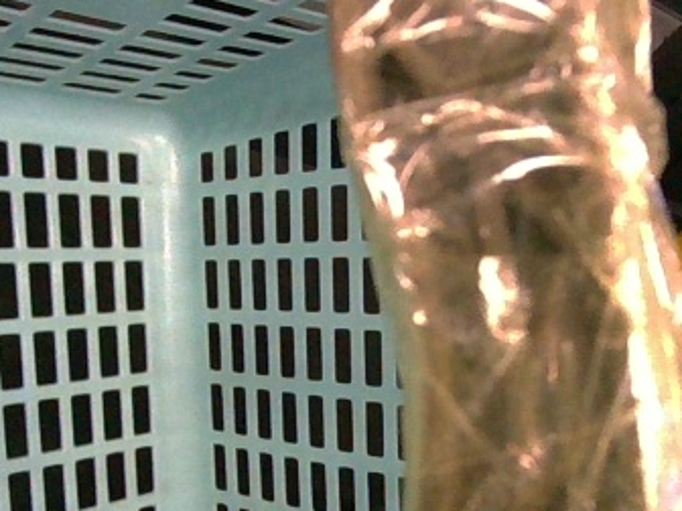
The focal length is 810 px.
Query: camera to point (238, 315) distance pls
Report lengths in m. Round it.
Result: About 0.33 meters from the camera.
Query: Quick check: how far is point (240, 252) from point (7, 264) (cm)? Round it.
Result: 9 centimeters
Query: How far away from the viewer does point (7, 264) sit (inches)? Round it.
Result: Somewhere near 12 inches.
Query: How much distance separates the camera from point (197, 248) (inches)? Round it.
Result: The depth is 14 inches.
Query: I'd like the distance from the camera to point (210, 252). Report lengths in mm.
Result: Maybe 340 millimeters.
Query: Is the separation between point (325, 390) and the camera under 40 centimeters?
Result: yes
